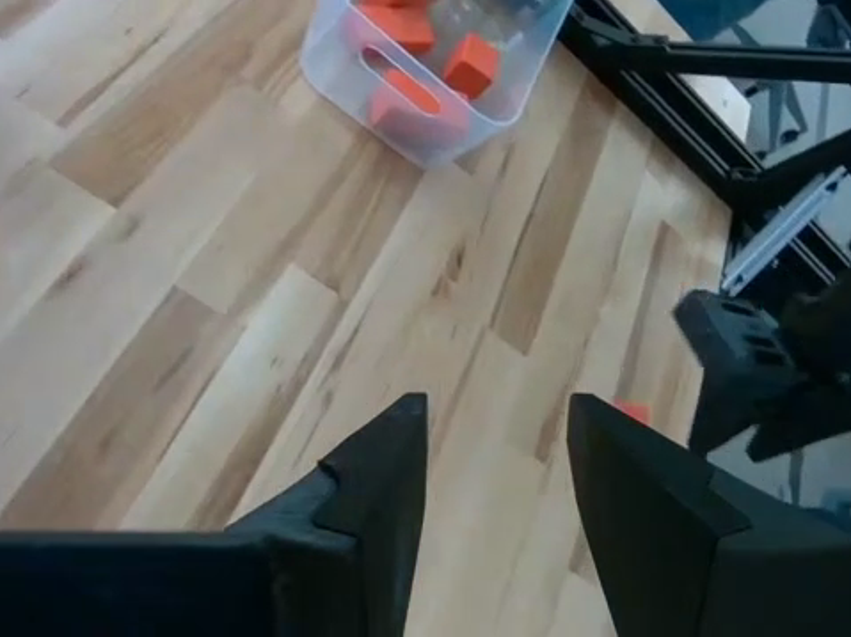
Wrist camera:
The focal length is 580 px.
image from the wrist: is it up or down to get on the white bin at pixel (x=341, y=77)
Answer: up
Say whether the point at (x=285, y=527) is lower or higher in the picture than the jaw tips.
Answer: lower
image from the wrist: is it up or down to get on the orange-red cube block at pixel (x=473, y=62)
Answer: up
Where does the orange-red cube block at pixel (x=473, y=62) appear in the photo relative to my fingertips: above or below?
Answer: above
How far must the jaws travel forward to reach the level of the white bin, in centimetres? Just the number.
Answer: 29.8
